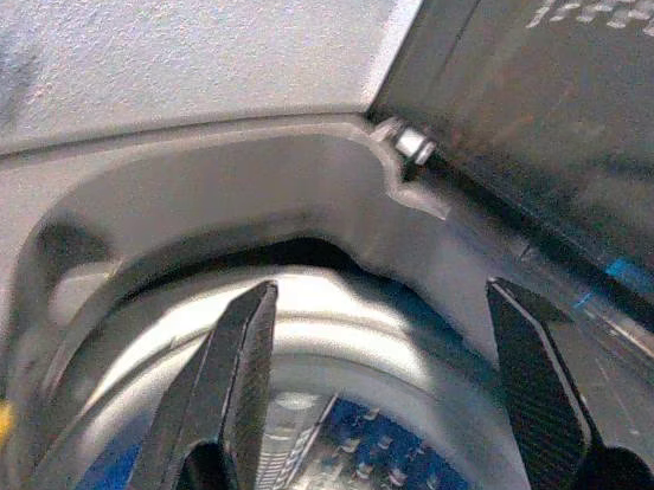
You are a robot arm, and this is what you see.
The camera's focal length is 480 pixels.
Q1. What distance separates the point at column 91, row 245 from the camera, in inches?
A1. 9.5 inches.

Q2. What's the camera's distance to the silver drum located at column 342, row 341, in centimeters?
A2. 33.8 centimeters.

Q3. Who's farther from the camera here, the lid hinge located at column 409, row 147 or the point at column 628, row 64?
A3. The lid hinge located at column 409, row 147.

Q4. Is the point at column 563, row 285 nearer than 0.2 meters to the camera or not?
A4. No.

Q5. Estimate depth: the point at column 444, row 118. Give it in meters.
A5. 0.299 meters.

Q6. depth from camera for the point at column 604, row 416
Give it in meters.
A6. 0.069 meters.

